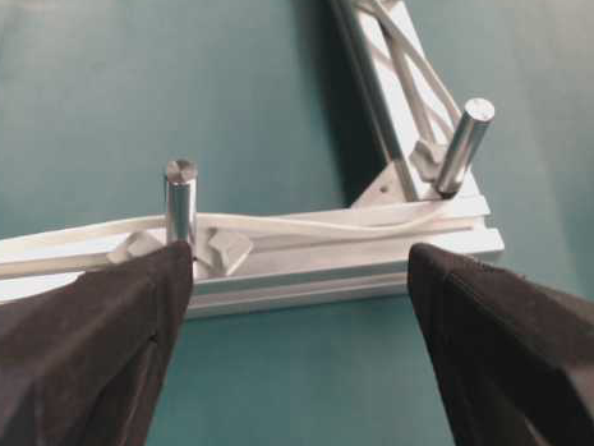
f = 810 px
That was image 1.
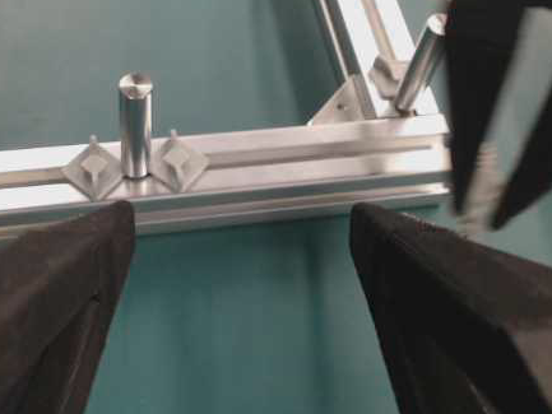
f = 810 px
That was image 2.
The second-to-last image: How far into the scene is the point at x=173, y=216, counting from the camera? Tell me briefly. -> That's 30.6cm.
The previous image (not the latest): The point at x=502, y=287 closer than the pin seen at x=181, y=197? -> Yep
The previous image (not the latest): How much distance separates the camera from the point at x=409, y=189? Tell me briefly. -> Approximately 37.3cm.
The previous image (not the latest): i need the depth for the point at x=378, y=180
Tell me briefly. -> 37.7cm, roughly.
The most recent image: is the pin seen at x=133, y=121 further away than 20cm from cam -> Yep
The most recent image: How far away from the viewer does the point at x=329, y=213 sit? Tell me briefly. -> Around 36.0cm.
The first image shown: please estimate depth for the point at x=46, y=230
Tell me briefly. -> It's about 36.6cm away.
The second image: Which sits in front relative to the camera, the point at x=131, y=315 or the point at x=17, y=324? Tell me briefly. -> The point at x=17, y=324, I think.
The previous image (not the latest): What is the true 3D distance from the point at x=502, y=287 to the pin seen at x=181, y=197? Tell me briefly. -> Straight line: 18.7cm.
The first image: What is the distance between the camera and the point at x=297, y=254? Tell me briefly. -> Around 34.1cm.
